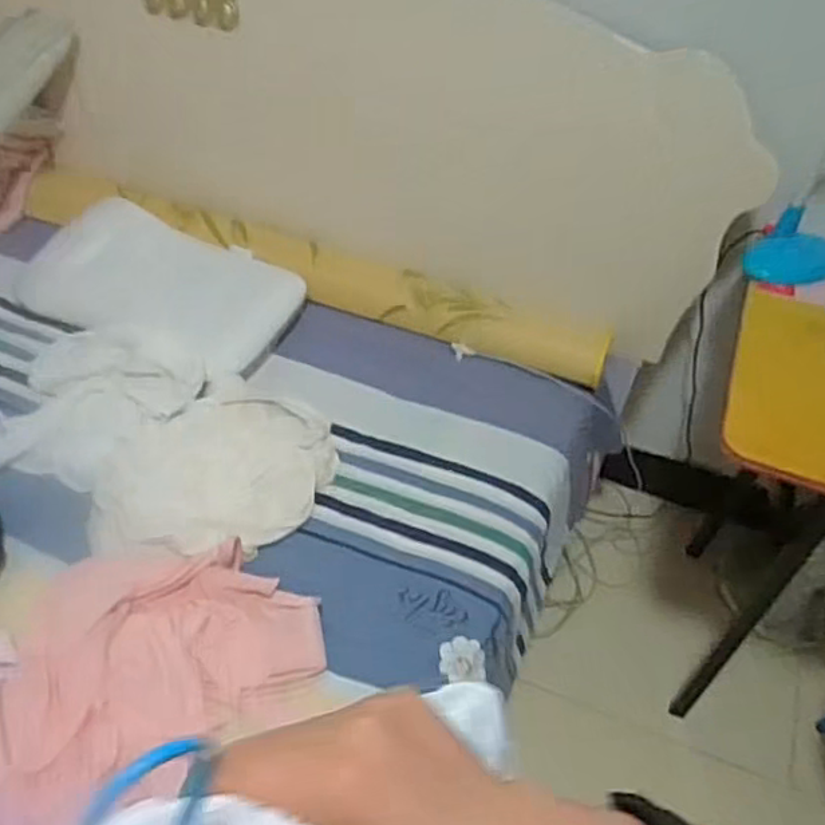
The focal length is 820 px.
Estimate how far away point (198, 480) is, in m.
1.195
